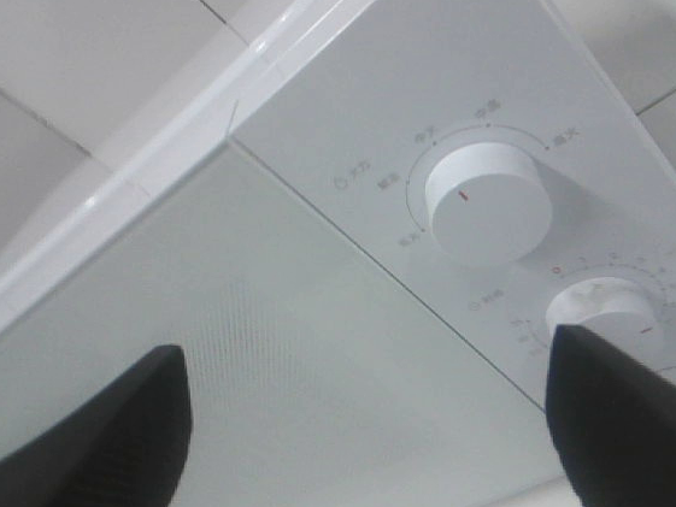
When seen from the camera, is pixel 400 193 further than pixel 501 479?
No

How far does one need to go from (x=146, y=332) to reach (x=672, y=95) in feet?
1.29

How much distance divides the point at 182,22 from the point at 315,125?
51.2 centimetres

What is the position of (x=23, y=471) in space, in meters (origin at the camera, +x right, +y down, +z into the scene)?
(-0.037, 0.025, 0.073)

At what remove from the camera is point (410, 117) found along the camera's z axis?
17.5 centimetres

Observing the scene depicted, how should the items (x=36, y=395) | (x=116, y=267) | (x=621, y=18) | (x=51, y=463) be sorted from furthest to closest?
(x=621, y=18) > (x=36, y=395) > (x=116, y=267) > (x=51, y=463)

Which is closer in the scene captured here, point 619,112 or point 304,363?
point 619,112

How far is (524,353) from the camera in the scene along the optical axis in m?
0.23

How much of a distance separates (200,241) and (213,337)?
0.05 metres

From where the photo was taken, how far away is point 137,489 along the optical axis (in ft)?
0.35

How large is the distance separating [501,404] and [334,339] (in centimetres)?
7.8

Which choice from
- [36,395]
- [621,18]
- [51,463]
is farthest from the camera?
[621,18]

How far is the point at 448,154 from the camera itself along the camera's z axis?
0.18m

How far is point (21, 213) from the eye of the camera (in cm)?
68.7

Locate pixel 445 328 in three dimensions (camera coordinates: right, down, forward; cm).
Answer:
(4.1, 2.8, 22.9)

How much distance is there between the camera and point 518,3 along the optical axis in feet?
0.50

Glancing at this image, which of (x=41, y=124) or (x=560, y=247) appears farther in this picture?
(x=41, y=124)

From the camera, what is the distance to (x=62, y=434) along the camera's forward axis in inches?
3.23

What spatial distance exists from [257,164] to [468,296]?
90 millimetres

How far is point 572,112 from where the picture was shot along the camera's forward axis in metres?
0.17

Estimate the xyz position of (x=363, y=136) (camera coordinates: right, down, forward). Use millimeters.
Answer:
(8, -35, 179)

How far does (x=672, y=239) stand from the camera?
0.20 metres
